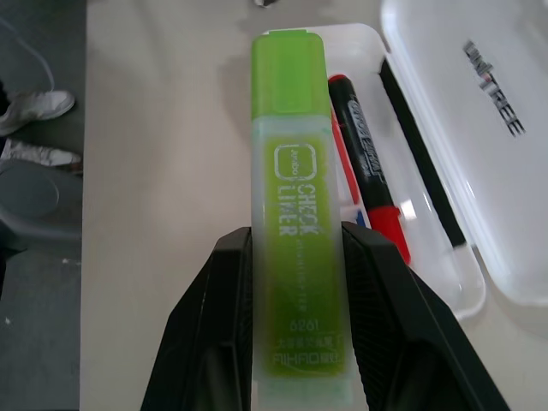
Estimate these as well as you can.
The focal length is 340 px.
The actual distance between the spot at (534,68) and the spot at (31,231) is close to 39.9 centimetres.
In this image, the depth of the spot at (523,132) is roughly 13.6 centimetres.
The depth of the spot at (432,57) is 18.1 centimetres.
